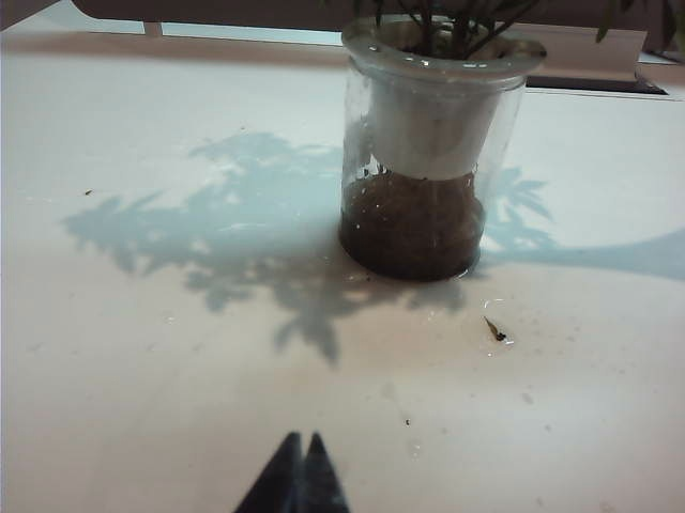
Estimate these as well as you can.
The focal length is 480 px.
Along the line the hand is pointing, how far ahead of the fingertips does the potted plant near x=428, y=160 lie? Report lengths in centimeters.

20.1

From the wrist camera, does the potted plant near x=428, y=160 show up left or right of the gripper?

right

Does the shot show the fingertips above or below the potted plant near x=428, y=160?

below

